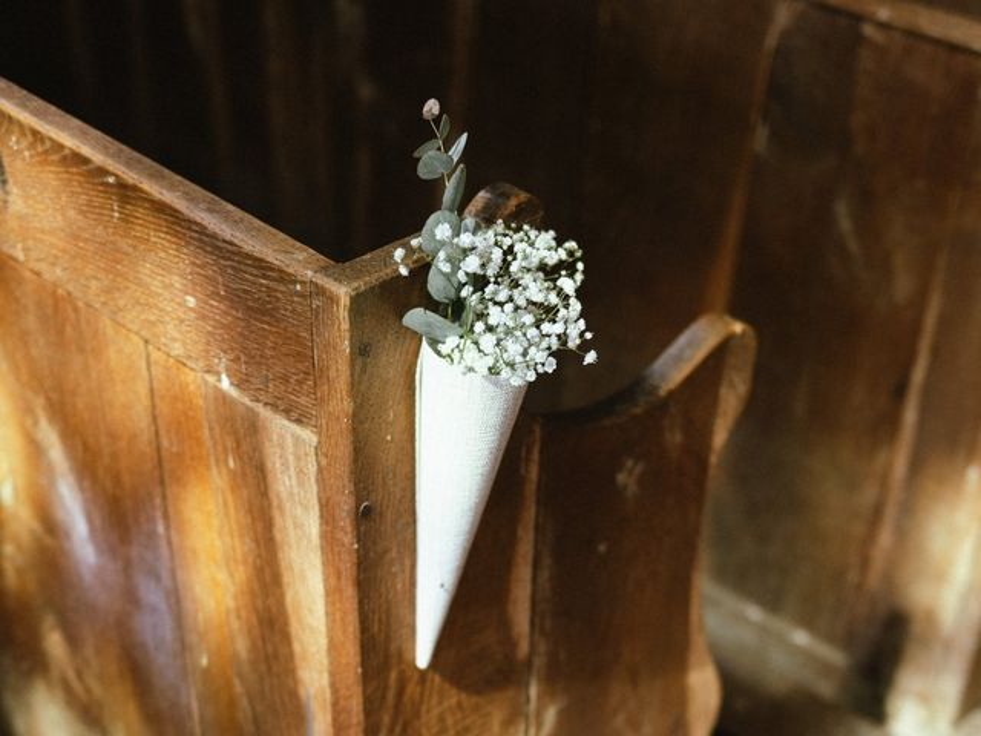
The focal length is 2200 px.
the flower bouquet size along longest axis: 37 centimeters
the green leaf at pixel (429, 324) size along longest axis: 4 centimeters
the flower bouquet width estimate: 12 centimeters
the flower bouquet at pixel (477, 362) distance from the burlap cone wrapper at pixel (452, 479): 12 centimeters
